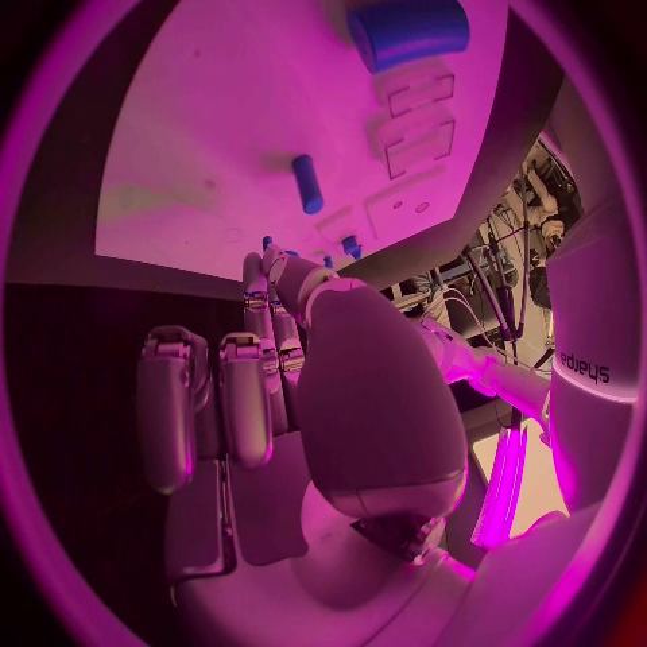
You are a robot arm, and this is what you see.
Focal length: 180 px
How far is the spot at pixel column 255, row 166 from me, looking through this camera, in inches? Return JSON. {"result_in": 4.8}
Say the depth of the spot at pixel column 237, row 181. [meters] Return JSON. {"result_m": 0.129}
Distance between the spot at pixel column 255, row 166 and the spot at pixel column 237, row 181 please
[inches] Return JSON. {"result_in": 0.8}
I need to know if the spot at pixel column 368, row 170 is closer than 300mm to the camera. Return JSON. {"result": true}
